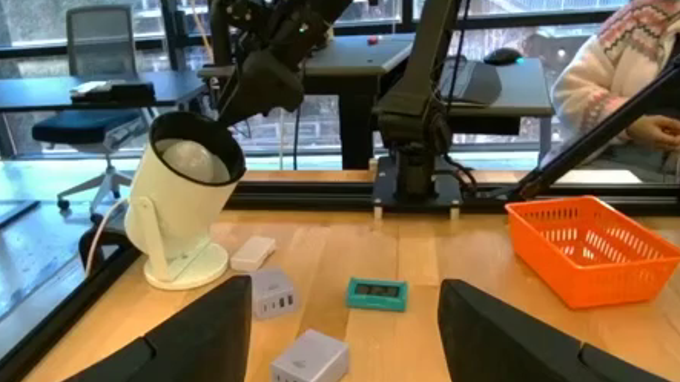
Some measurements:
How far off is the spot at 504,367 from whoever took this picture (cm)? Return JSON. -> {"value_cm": 7.9}
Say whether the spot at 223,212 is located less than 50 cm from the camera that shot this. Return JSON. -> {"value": false}
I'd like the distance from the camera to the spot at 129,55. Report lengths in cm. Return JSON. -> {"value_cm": 279.8}
